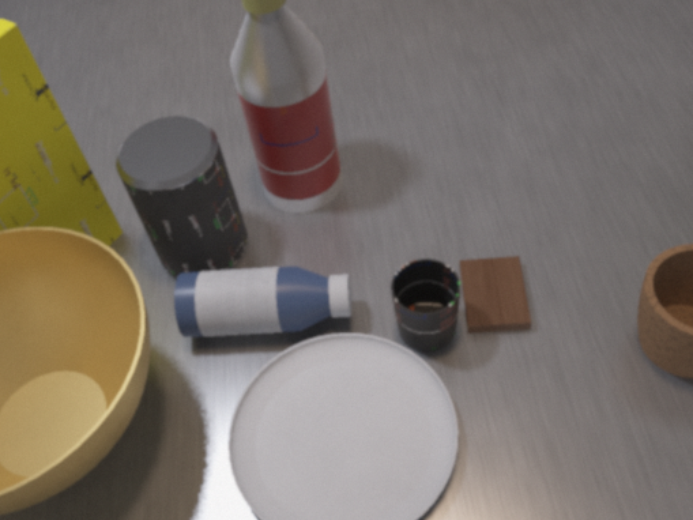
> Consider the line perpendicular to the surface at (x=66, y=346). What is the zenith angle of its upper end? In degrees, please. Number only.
45
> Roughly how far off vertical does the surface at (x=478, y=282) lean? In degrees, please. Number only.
90
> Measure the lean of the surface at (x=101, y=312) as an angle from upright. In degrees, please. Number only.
35
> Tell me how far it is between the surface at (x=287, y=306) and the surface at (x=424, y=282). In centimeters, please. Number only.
9.8
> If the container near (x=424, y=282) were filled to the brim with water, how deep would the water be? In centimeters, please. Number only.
4.7
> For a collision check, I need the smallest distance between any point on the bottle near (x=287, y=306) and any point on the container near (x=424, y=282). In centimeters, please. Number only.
3.1
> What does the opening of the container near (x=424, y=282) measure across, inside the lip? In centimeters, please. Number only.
4.4
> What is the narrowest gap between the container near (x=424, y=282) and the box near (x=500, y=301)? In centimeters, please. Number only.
0.7
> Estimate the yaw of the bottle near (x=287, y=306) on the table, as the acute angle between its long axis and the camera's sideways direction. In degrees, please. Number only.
0
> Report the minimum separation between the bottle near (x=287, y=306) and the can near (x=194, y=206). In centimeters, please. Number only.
1.4
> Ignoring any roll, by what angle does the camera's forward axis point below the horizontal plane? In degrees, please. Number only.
51
